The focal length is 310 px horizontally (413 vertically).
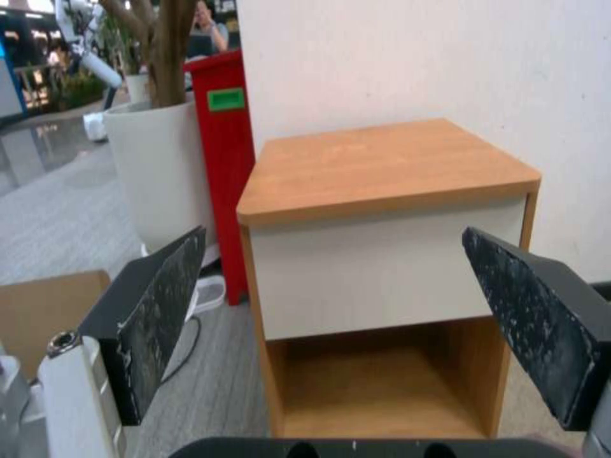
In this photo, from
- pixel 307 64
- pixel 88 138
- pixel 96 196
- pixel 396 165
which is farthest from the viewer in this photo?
pixel 88 138

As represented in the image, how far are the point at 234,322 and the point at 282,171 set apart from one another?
0.570m

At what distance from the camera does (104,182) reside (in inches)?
90.77

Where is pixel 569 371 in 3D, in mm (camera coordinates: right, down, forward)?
(65, 26, 75)

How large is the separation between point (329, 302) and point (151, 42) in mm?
936

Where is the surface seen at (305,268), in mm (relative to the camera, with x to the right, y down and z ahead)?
(0, 41, 429)

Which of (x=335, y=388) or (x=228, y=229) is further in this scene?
(x=228, y=229)

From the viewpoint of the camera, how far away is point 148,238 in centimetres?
106.0

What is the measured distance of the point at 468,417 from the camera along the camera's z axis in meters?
0.576

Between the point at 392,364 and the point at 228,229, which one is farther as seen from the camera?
the point at 228,229

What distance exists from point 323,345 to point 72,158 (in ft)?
10.868

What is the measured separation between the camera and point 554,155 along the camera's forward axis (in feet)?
2.440

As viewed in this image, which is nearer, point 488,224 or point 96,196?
point 488,224

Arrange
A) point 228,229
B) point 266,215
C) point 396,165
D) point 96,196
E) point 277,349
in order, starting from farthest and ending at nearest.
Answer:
point 96,196, point 228,229, point 277,349, point 396,165, point 266,215

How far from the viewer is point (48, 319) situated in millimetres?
816

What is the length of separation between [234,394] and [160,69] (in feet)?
2.605

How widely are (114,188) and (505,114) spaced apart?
2322 millimetres

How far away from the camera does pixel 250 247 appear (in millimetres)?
418

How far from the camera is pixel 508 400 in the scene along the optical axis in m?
0.695

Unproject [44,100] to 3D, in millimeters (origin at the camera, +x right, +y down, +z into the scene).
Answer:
(-4363, -1598, 5149)

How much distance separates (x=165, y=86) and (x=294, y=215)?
848mm

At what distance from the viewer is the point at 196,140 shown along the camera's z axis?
99.5 centimetres

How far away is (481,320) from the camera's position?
0.540m
